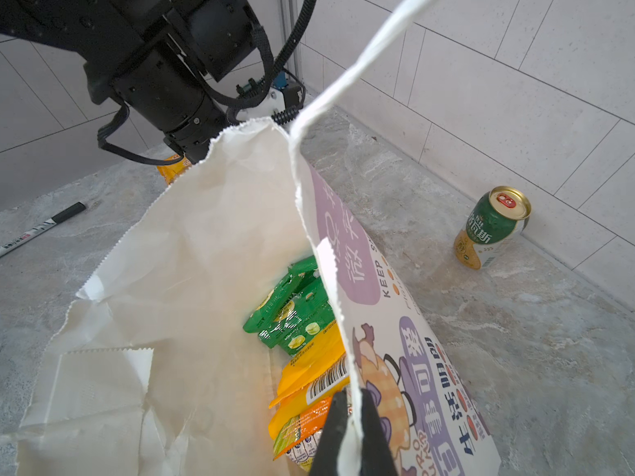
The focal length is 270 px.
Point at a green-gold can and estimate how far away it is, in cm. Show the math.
Position in the image: (491, 227)
Edge pixels: (473, 209), (503, 240)
Size in the image = √((503 − 473)² + (240 − 209)²) = 43 px
Physical size ≈ 5.4 cm
Distance from the camera = focal length × physical size ÷ size in the image = 270 × 5.4 ÷ 43 = 33.9 cm
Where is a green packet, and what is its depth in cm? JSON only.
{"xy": [291, 313], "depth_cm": 32.4}
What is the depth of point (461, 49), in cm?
41.6
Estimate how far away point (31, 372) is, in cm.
32.0
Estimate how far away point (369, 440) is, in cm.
7.0
